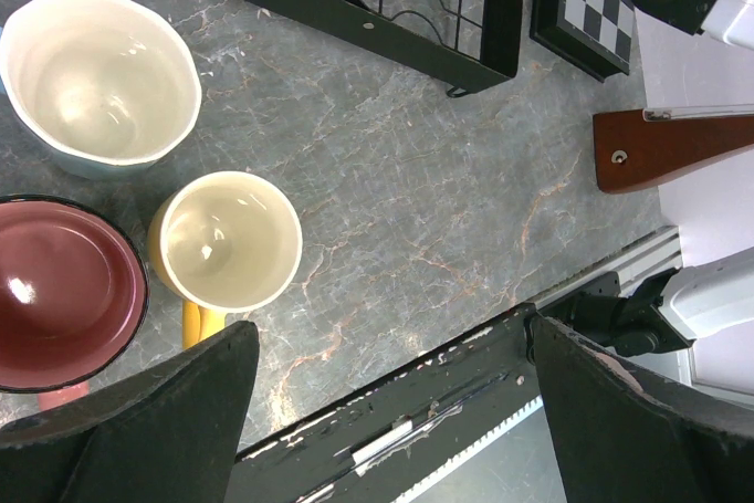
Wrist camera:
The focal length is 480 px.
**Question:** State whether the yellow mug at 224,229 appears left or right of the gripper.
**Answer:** left

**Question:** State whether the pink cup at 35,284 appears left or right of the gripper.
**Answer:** left

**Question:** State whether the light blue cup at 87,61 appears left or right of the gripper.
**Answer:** left

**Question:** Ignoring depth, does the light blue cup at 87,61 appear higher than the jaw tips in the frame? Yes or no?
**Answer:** Yes.

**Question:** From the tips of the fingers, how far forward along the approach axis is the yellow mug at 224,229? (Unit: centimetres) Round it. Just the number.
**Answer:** 17

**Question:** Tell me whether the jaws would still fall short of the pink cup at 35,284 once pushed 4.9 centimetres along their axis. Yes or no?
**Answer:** Yes.

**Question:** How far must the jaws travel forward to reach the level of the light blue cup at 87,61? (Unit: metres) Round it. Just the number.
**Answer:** 0.19

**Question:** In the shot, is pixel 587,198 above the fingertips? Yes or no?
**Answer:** Yes.

